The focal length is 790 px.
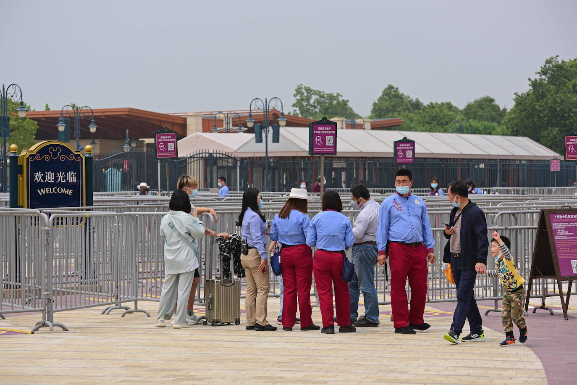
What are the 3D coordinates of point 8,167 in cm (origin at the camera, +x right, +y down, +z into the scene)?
(-1445, -131, 4053)

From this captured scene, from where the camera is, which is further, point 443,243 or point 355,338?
point 443,243

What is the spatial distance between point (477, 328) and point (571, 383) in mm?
2191

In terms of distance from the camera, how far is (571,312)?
11297 millimetres

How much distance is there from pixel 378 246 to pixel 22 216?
4.37 meters

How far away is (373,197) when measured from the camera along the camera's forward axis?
21578 millimetres

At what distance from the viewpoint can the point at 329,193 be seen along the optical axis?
9.53 metres

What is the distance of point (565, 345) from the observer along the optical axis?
8.48 m

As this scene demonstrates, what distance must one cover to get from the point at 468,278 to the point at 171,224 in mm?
3628

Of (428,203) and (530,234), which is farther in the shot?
(428,203)

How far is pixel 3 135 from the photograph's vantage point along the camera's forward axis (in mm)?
34250

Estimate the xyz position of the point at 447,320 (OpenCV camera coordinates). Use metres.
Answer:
(2.13, 1.71, 10.53)

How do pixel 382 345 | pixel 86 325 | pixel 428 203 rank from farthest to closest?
pixel 428 203
pixel 86 325
pixel 382 345

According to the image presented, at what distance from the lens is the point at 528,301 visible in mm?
11148

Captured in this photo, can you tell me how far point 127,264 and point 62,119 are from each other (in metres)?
30.3

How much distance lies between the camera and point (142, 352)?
26.6 feet

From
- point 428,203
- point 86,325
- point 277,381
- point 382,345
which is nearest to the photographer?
point 277,381

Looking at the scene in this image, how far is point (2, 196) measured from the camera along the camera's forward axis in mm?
22547

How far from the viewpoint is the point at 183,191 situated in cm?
995

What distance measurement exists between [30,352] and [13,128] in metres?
57.0

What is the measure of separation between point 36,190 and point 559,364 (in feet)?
33.1

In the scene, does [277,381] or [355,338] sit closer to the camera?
[277,381]

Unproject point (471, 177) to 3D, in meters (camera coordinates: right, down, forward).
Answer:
(10.57, -0.89, 45.44)
